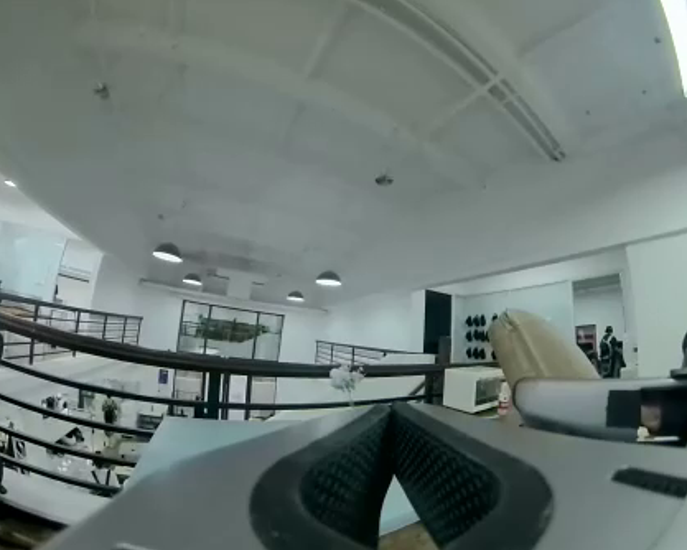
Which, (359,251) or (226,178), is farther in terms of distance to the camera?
(359,251)

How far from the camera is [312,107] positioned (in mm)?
2528

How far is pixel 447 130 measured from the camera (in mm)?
2511

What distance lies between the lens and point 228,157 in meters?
3.338

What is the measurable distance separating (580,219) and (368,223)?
3.531m

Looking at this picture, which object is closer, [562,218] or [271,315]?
[562,218]

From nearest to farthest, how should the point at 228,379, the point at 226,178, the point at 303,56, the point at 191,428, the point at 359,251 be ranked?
the point at 191,428 → the point at 303,56 → the point at 226,178 → the point at 359,251 → the point at 228,379

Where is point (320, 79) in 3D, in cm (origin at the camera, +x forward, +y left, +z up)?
(219.0, 29.6, 198.8)

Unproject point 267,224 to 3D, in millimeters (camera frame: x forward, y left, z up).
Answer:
(5028, 1556, 1018)

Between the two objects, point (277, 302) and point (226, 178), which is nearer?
point (226, 178)

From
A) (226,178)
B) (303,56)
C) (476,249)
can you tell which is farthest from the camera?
(226,178)

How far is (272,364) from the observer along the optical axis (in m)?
1.261

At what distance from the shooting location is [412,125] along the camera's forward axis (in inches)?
101.80

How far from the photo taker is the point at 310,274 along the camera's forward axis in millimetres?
7313

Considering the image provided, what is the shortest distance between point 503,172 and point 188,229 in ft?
19.973

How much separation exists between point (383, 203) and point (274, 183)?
1818 mm

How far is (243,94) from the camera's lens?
2380 mm

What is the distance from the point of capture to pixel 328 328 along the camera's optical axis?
7.893 m

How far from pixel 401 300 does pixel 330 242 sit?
202.2cm

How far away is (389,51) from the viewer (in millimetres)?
1777

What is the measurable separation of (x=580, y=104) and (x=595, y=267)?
2.781 meters

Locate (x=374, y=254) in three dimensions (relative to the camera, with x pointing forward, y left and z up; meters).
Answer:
(5.226, -0.657, 0.439)

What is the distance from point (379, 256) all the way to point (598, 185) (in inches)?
153.09
